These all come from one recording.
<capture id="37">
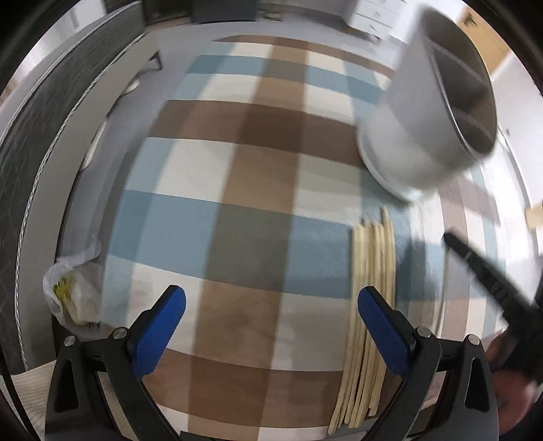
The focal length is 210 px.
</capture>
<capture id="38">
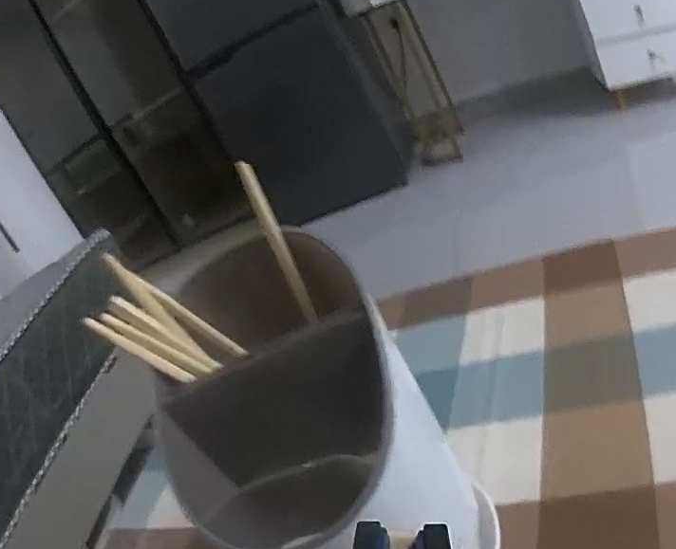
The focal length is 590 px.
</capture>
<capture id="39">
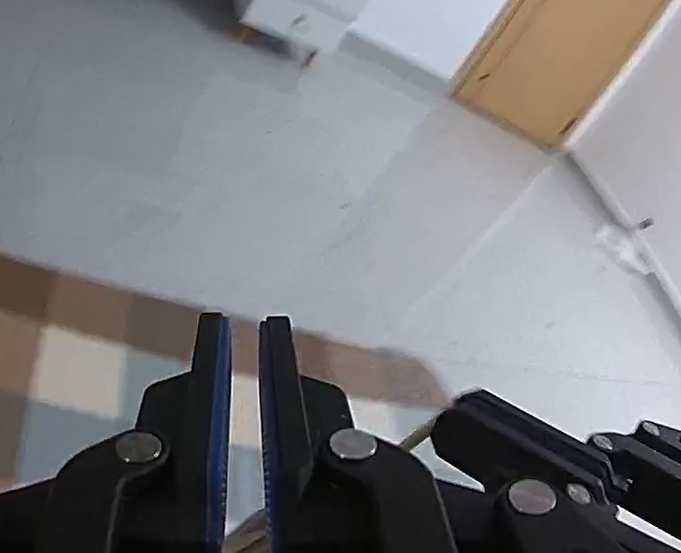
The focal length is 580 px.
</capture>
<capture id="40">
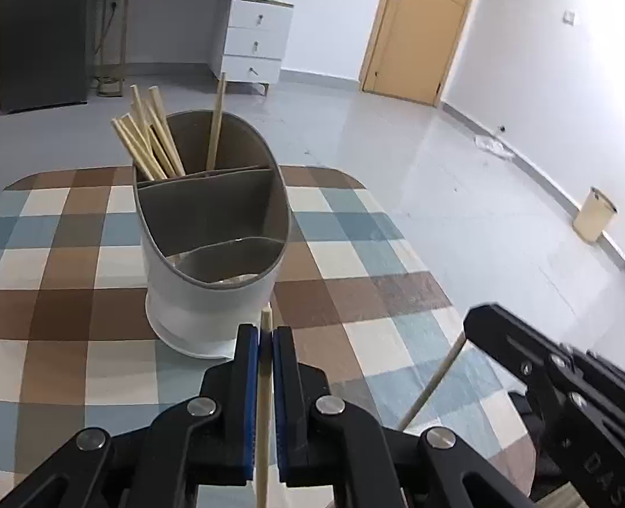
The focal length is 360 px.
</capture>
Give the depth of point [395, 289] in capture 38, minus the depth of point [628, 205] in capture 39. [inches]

-56.8 in

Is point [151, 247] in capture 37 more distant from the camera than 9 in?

no

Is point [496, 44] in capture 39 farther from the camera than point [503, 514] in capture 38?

yes

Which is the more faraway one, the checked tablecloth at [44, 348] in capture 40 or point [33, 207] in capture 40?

point [33, 207] in capture 40

